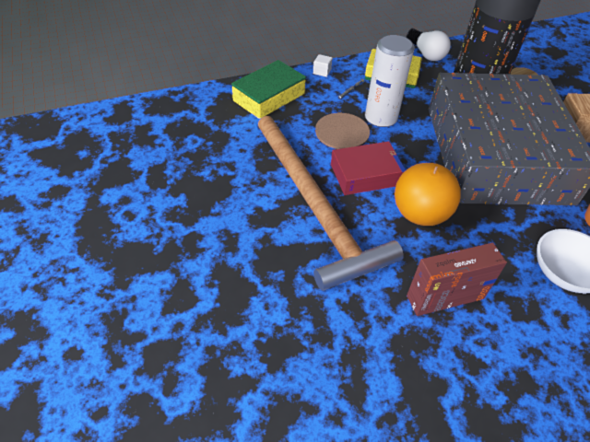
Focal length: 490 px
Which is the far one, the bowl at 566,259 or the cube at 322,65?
the cube
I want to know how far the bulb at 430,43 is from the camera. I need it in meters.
0.887 metres
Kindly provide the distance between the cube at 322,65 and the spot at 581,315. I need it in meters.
0.559 metres
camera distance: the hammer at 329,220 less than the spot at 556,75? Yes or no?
yes
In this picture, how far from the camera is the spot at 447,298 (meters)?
0.558 metres
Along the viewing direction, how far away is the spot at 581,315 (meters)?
0.579 metres
